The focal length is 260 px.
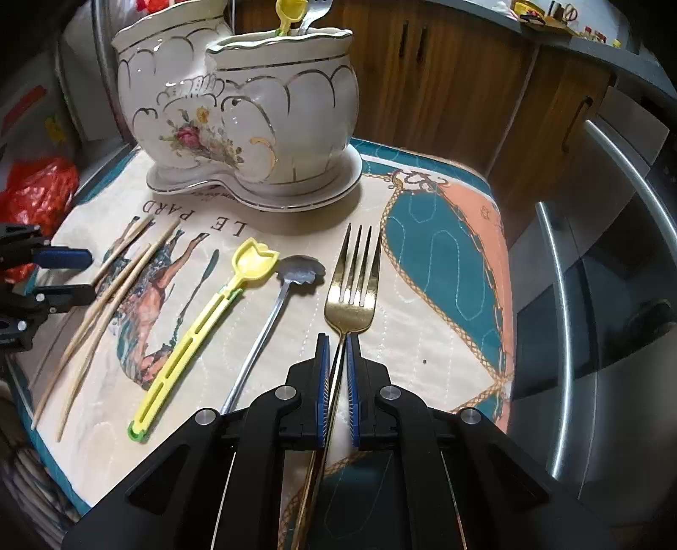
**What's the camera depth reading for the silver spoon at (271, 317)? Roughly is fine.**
13 centimetres

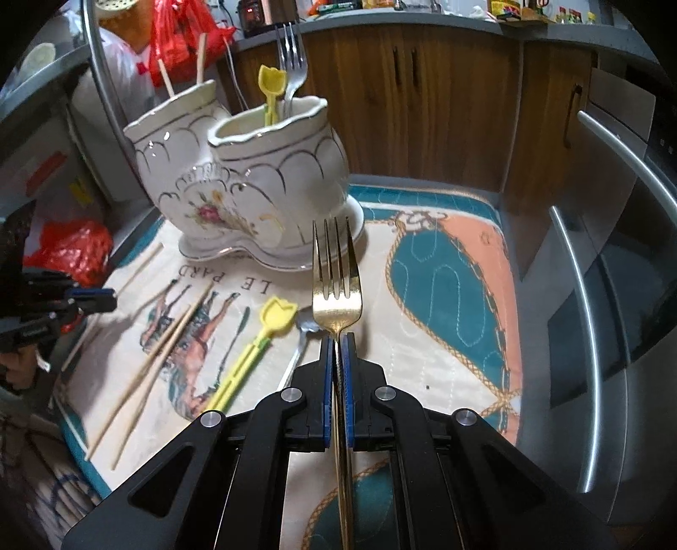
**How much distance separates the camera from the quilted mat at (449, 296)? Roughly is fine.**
17 centimetres

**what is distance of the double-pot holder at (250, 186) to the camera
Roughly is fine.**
14 centimetres

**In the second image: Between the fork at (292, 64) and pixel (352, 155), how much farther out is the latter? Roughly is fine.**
88 centimetres

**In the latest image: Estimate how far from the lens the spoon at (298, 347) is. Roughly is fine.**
17 centimetres

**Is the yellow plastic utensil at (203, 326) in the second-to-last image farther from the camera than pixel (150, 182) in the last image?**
no

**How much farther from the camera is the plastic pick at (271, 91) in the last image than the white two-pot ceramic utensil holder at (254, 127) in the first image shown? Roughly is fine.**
4 centimetres

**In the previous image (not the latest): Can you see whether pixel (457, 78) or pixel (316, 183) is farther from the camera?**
pixel (457, 78)

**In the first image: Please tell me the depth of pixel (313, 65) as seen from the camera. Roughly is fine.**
9 centimetres

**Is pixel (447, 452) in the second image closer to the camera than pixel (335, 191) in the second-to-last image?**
yes

